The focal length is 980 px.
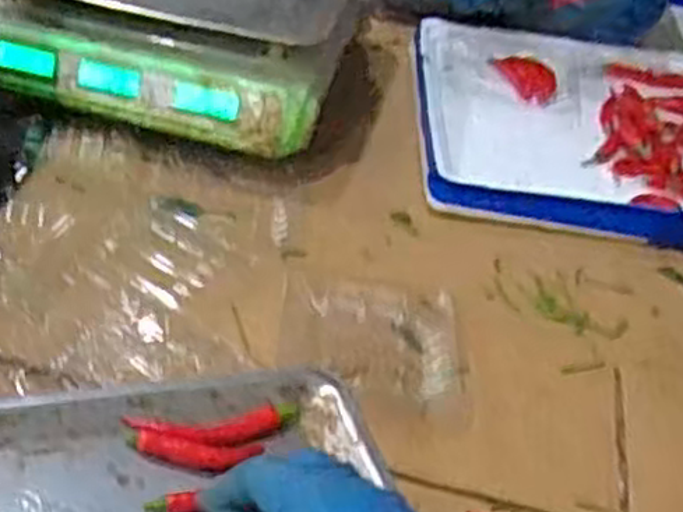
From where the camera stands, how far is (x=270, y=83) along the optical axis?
2.821 ft

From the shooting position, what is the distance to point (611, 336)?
804 mm

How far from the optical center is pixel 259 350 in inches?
27.57

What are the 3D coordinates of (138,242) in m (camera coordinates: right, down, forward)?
(-0.157, -0.012, 0.746)

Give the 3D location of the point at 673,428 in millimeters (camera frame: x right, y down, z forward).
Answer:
(219, 123, 738)

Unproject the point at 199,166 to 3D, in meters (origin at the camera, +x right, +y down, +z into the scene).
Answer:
(-0.129, -0.078, 0.872)

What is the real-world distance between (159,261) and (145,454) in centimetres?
26.2

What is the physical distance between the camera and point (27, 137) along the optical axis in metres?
0.841

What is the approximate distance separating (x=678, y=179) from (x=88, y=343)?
56.9 centimetres

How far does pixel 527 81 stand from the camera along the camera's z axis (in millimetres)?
1057

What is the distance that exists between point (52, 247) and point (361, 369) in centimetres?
24.6

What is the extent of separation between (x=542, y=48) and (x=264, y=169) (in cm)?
34.9

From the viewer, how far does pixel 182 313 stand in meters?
0.686

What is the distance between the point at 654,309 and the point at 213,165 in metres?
0.372

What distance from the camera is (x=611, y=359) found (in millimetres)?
785

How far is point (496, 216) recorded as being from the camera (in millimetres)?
901

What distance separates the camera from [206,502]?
434mm

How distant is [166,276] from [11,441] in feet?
0.851
